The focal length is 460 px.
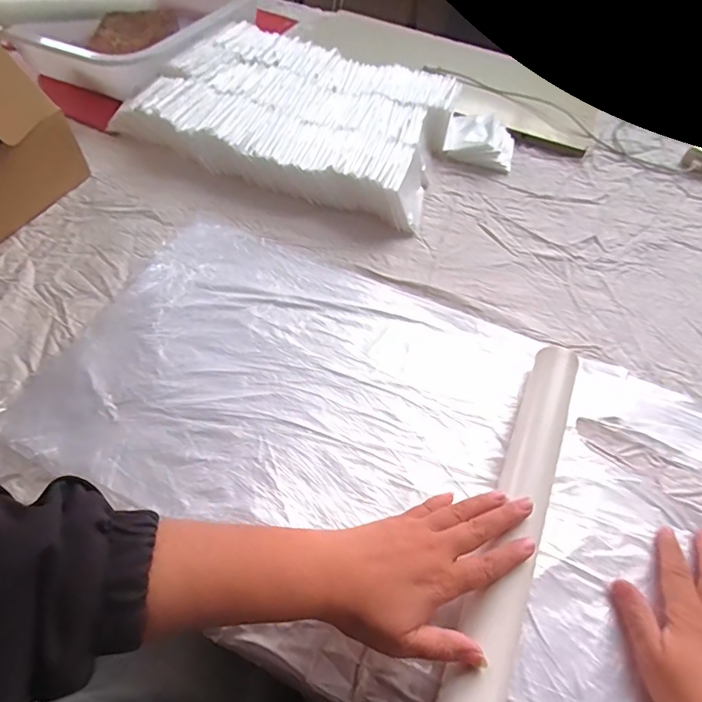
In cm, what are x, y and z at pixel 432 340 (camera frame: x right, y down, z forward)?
(8.3, -1.1, 47.2)

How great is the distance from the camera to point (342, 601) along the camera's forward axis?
0.278 meters

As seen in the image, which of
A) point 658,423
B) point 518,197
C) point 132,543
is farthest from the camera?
point 518,197

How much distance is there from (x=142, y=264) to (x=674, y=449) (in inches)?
21.67

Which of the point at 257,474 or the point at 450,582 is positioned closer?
the point at 450,582

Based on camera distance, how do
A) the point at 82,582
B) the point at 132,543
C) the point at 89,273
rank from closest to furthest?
the point at 82,582
the point at 132,543
the point at 89,273

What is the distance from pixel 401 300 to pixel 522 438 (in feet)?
0.626

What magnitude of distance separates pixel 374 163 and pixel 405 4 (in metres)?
1.178

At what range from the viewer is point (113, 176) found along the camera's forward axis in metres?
0.569

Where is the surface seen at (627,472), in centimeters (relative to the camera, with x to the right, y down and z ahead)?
(24.0, 10.5, 40.3)

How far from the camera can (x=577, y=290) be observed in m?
0.524

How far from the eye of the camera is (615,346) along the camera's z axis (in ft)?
1.579

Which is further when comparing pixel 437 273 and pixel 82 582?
pixel 437 273

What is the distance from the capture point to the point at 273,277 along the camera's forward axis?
0.502 meters

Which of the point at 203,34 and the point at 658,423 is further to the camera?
the point at 203,34

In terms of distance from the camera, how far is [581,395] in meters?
0.438

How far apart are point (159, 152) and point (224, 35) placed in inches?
8.77

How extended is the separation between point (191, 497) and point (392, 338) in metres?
0.235

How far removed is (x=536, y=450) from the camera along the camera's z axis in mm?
380

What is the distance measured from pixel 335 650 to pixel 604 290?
0.453 metres

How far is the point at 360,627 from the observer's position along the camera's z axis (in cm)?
27.8

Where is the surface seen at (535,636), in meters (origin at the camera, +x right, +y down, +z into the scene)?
(0.130, 0.202, 0.328)

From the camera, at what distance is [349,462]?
0.393 meters
